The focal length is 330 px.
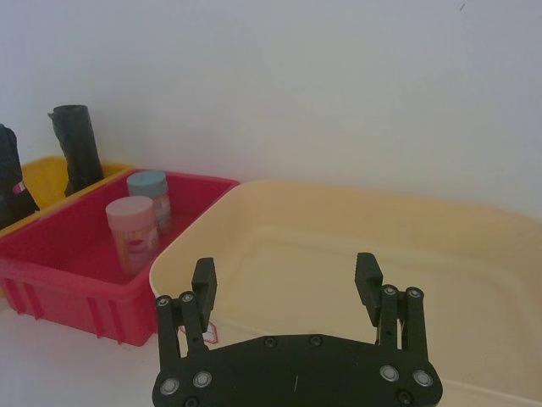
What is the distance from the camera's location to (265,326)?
0.317m

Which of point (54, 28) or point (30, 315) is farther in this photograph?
point (54, 28)

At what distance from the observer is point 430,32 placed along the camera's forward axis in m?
0.337

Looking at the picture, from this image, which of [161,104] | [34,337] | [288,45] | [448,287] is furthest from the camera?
[161,104]

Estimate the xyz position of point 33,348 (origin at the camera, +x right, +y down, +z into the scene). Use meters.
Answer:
(-0.215, 0.131, 0.297)

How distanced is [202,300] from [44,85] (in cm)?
54.4

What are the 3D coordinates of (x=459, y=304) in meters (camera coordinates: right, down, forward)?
(0.184, 0.100, 0.325)

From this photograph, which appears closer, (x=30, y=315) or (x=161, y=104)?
(x=30, y=315)

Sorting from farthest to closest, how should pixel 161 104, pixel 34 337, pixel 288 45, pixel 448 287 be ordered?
pixel 161 104
pixel 288 45
pixel 448 287
pixel 34 337

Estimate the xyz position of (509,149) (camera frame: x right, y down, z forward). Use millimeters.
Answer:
(254, -58, 354)

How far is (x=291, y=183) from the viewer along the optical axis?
0.429m

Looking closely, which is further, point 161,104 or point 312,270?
point 161,104

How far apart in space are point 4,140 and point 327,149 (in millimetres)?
369

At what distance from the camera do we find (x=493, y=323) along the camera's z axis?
0.307m

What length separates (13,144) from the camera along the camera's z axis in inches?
14.83

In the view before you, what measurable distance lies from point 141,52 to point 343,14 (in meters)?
0.270

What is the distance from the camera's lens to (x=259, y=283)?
0.367m

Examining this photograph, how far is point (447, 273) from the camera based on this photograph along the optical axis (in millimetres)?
362

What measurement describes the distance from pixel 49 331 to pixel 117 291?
11.3cm

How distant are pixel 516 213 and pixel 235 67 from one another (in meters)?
0.360

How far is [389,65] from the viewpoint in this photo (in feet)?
1.186

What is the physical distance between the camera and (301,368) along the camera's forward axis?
0.105 metres

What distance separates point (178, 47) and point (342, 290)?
361 millimetres
